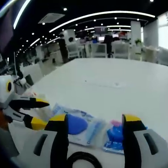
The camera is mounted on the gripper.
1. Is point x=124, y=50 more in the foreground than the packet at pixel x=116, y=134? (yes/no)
No
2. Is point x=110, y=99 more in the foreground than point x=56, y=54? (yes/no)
Yes
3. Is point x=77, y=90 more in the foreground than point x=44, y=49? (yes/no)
Yes
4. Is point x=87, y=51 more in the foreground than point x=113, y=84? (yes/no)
No
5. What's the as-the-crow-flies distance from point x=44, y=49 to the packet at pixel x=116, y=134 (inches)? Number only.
233.8
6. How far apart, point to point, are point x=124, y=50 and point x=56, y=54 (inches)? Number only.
157.6
